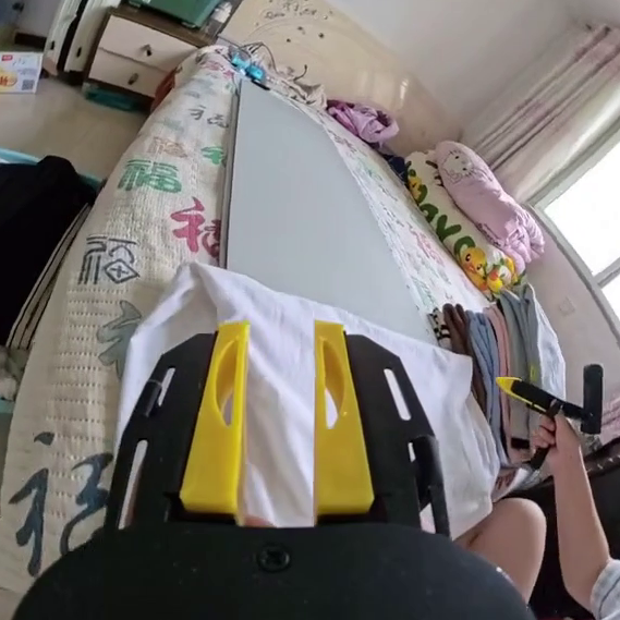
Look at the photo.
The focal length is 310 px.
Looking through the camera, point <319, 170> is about 87 cm away.
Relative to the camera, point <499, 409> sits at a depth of 62 cm.
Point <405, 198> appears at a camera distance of 161 cm.
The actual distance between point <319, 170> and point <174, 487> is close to 93 cm.
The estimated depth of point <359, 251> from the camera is 66 cm.
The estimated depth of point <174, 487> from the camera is 6 cm.
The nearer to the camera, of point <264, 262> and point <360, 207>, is point <264, 262>.
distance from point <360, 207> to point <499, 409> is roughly 66 cm
